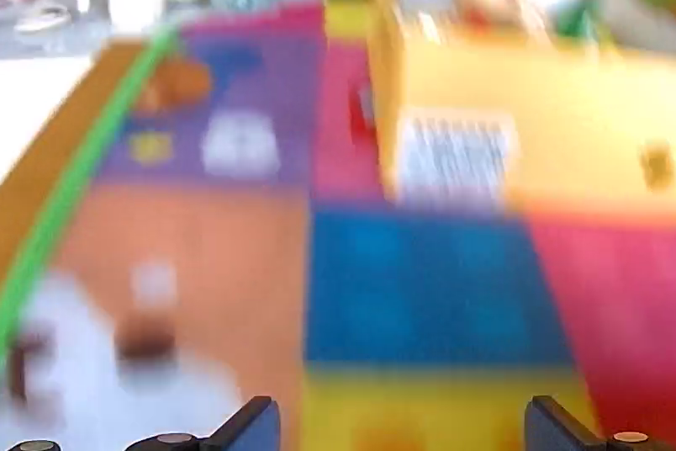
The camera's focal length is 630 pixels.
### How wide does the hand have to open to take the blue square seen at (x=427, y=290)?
That'd be about 9.3 cm.

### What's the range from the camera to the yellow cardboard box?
It's about 25.3 cm away.

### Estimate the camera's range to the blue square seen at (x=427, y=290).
Maybe 23.5 cm.

